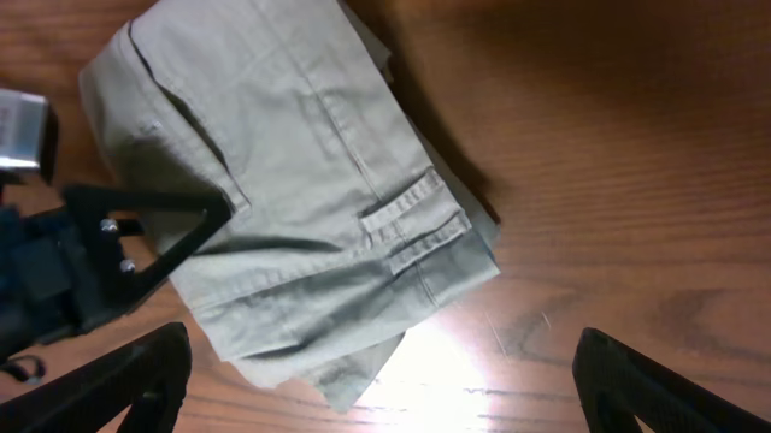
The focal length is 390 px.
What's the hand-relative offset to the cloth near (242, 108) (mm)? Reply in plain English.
80 millimetres to the left, 34 millimetres up and 155 millimetres forward from the fingertips.

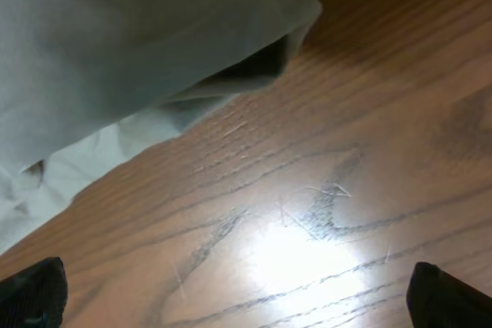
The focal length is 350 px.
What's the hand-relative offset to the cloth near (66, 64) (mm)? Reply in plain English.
67 millimetres to the left, 49 millimetres up and 67 millimetres forward from the fingertips.

